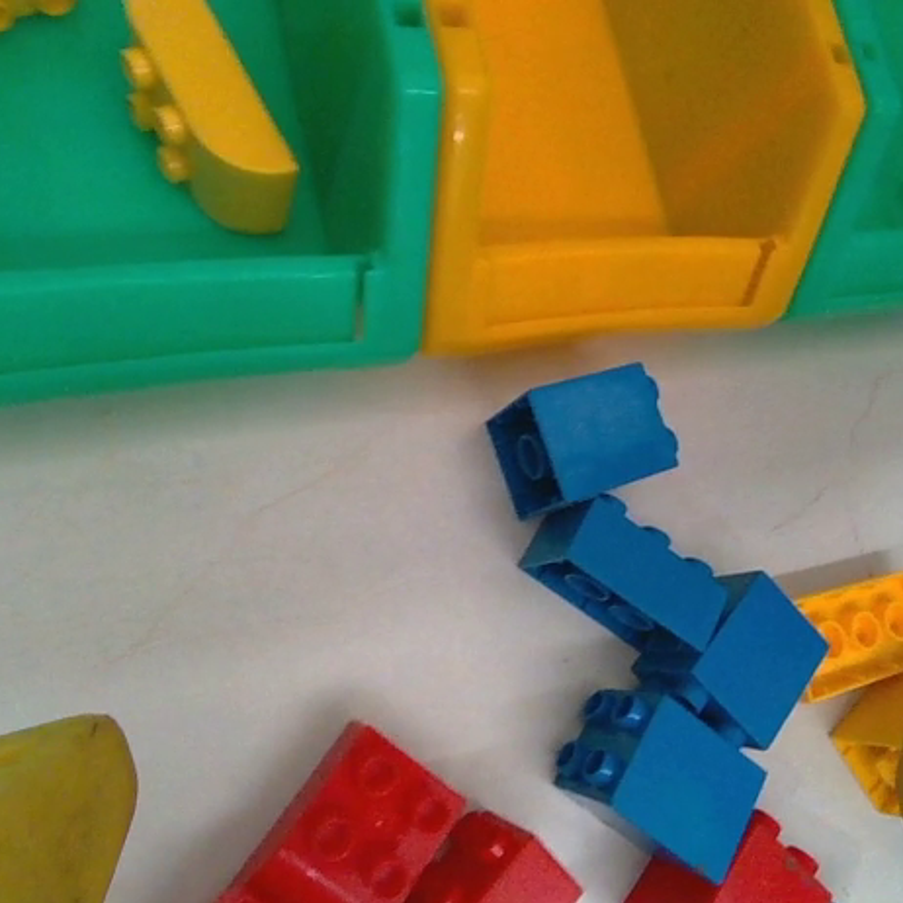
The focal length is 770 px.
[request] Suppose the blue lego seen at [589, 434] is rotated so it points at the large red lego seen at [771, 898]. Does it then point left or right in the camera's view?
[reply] right
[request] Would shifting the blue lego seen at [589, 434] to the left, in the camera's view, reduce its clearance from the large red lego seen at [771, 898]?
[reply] no
